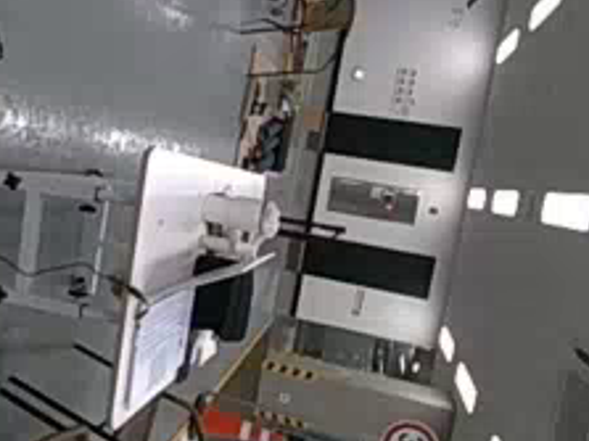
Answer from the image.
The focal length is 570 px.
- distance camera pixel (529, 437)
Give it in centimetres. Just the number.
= 479
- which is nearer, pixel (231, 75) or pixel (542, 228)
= pixel (231, 75)
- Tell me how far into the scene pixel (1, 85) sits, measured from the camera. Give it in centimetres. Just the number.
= 171
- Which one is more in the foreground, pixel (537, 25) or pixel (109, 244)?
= pixel (109, 244)
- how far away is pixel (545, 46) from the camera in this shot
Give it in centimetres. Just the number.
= 671
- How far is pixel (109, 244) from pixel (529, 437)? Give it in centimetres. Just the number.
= 389
